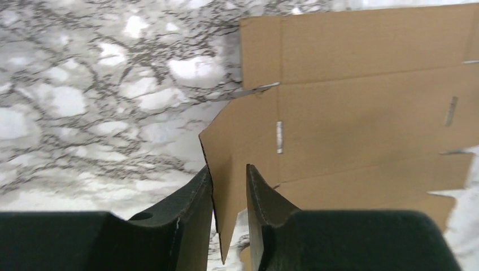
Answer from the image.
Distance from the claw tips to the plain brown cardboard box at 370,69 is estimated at 146 millimeters.
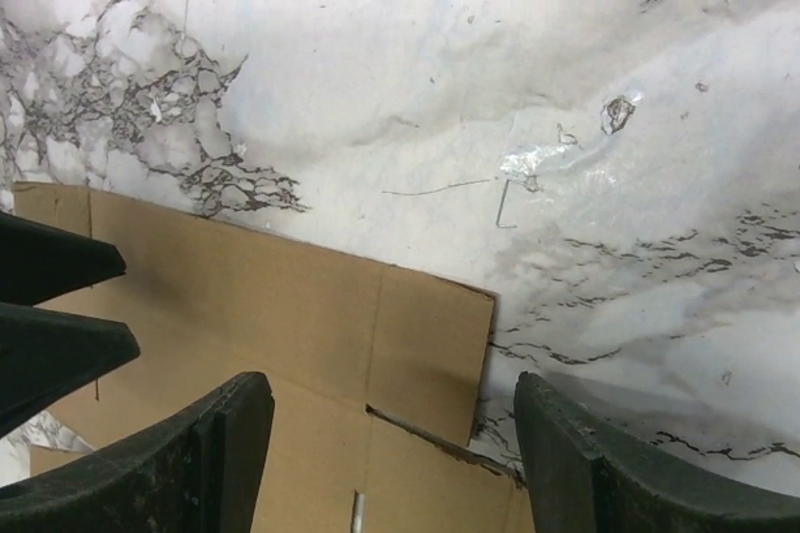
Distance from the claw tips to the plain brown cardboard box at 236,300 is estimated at 94 millimeters.
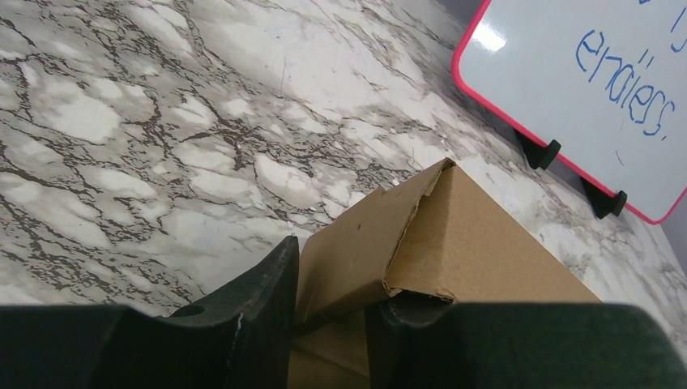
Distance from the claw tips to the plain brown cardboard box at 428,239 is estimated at 64 millimeters.
